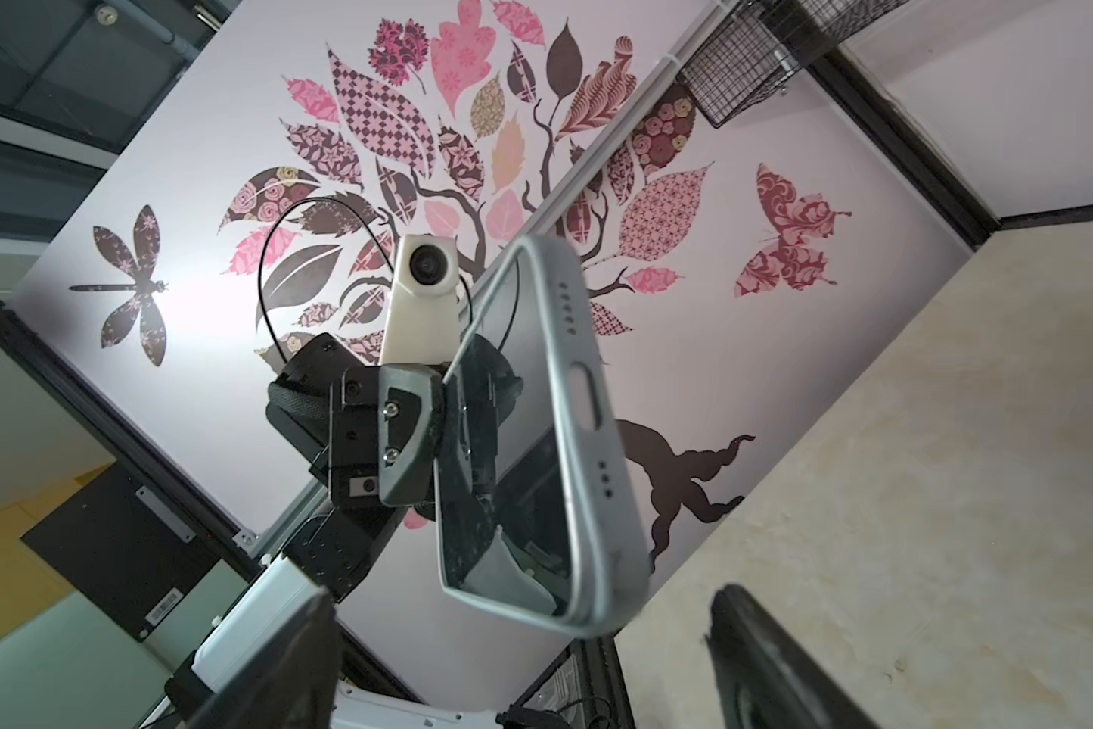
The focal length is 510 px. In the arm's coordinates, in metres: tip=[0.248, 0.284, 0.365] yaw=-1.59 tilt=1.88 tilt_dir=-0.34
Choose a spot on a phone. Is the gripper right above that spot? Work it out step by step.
Phone: pixel (541, 532)
Where the gripper would land: (534, 627)
Offset right in the image ≈ 0.012 m
Offset up in the image ≈ 0.002 m
Image right, in the arm's axes = (cos(yaw), sin(yaw)) = (cos(-1.59), sin(-1.59)) = (-0.019, -1.000)
Image up, in the arm's axes = (-sin(yaw), cos(yaw)) = (1.000, -0.019)
Move = offset right × image right + offset up × image up = 0.012 × (-0.019, -1.000) + 0.002 × (1.000, -0.019) = (0.002, -0.012) m
Target = tip + move = (0.248, 0.284) + (0.002, -0.012) = (0.250, 0.272) m
Distance to move = √(0.002² + (-0.012)²) = 0.012 m
Lined up (within 0.02 m)? 0.012 < 0.02, so yes
